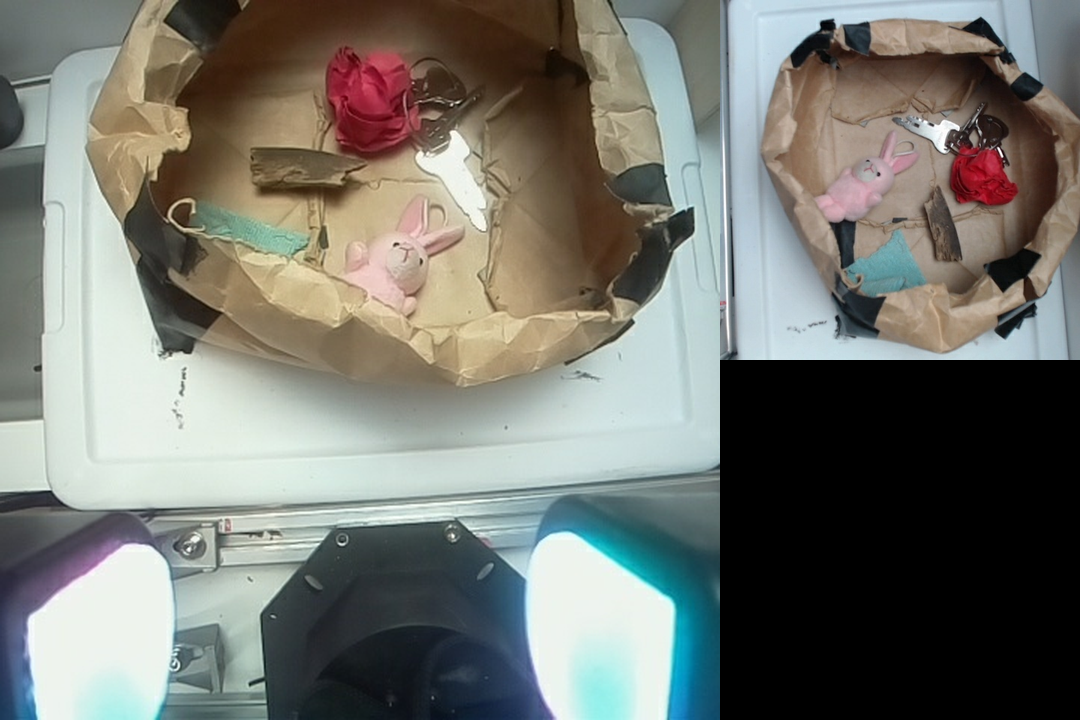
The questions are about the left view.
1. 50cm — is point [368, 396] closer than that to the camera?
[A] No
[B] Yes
B
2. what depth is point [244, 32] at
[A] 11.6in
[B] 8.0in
A
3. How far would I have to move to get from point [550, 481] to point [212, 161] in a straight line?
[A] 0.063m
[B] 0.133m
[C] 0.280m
C
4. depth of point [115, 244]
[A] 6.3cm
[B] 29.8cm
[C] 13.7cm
B
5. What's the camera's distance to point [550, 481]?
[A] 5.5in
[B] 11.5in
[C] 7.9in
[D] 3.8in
B
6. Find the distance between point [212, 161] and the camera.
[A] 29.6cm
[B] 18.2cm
A
